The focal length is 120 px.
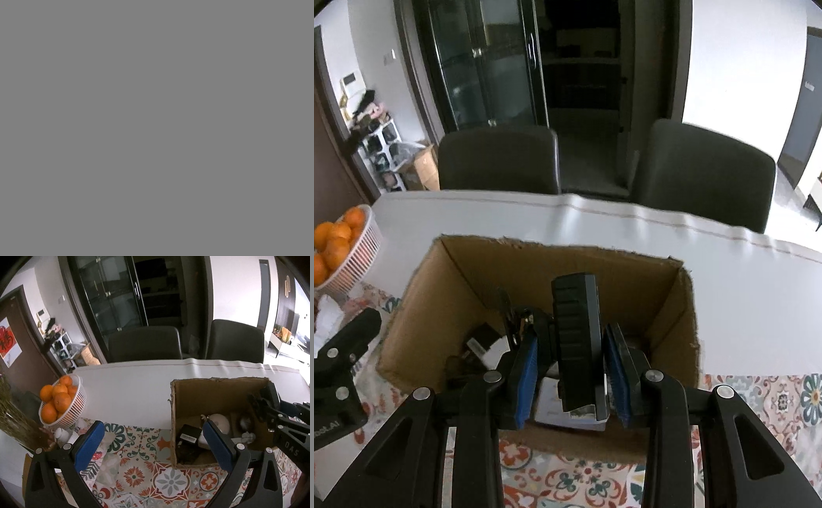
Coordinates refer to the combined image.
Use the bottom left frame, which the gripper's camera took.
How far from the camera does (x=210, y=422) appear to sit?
10.0 cm

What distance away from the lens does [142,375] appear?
461mm

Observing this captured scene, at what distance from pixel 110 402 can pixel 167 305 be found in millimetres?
2889

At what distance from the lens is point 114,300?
3.423ft

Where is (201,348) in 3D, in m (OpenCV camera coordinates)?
(0.659, -0.546, 1.493)

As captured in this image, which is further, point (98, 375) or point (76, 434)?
point (98, 375)

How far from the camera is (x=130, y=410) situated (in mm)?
367

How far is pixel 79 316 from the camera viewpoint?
1082 millimetres

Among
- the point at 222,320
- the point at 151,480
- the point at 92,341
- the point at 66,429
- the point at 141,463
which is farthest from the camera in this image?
the point at 92,341

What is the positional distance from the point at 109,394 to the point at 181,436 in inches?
11.82

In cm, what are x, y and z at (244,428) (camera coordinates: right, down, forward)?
(23.1, 10.4, 22.7)

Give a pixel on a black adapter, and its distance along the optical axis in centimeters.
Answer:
[189, 435], 24.3 centimeters

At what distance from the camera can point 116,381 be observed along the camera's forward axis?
18.35 inches

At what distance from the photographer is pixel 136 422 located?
33.6 centimetres

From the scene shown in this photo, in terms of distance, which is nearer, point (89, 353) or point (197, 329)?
point (197, 329)

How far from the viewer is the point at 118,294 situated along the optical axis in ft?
3.241

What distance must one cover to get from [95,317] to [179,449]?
65.03 inches

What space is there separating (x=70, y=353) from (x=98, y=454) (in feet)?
5.393
